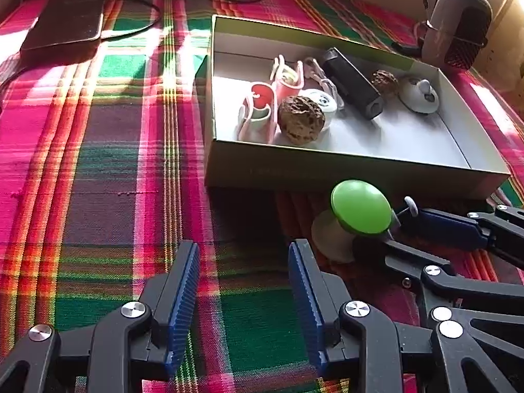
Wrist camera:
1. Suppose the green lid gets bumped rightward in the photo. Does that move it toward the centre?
No.
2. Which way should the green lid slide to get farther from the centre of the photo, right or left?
Right.
